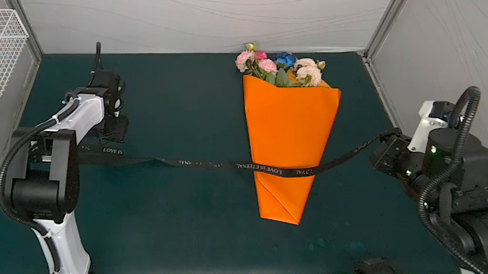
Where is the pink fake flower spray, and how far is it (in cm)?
(244, 60), 116.9 cm
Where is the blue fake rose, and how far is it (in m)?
(289, 59), 1.170 m
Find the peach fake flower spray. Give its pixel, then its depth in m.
(307, 72), 1.122 m
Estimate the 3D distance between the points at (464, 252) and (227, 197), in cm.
55.5
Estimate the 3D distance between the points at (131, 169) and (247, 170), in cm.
32.4
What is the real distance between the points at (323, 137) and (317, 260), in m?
0.33
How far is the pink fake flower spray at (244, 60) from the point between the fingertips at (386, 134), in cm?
56.9
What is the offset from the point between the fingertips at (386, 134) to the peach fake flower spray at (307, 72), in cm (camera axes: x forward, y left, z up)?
45.7, 0.1, 13.6
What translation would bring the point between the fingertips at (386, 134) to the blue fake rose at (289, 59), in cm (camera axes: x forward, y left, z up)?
50.5, 4.6, 18.1
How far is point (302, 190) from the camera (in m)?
0.90
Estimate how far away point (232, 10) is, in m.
1.16
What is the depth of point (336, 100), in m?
1.07
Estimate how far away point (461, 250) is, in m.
0.42
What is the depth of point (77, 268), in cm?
62.9
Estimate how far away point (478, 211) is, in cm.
43.0
